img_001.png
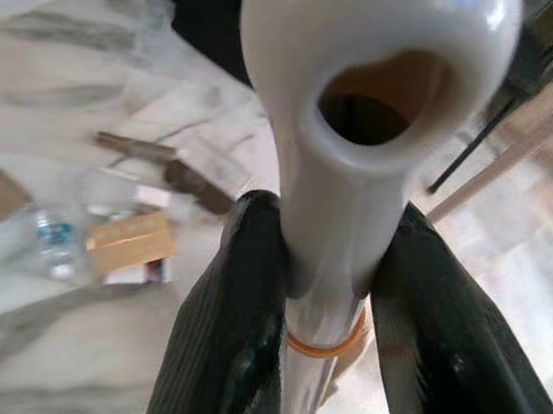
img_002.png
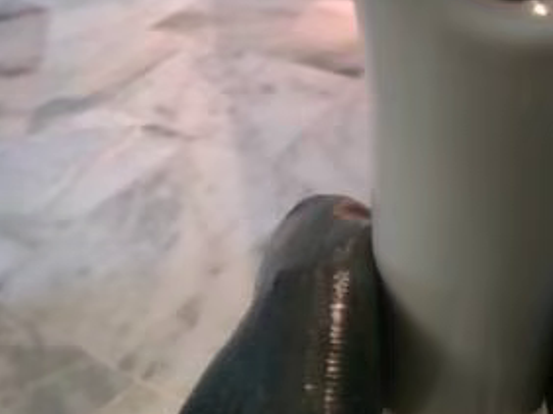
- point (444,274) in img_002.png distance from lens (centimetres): 7
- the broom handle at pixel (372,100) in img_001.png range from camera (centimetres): 7
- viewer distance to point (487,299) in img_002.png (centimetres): 7
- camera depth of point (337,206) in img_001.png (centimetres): 6
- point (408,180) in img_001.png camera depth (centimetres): 6
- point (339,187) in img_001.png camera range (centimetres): 6
